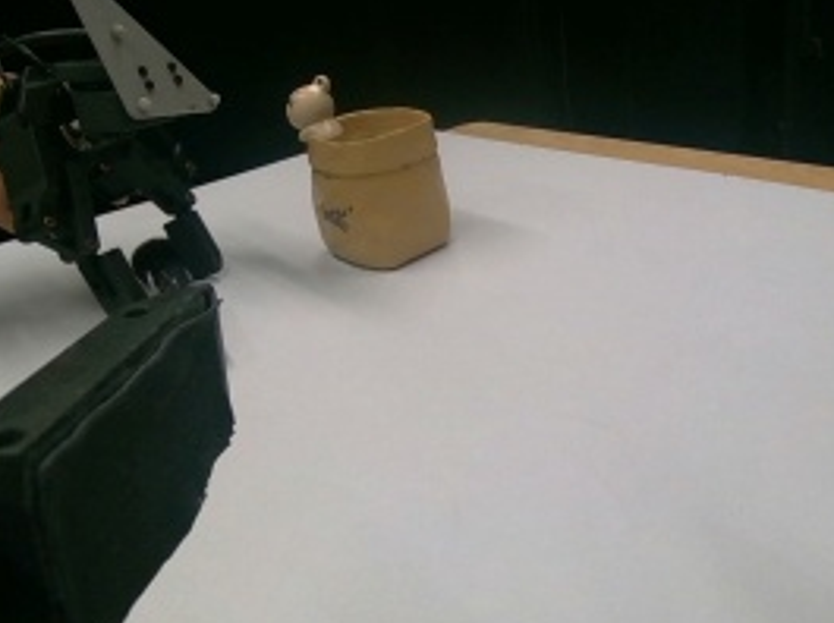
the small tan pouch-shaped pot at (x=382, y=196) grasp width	2.9in.
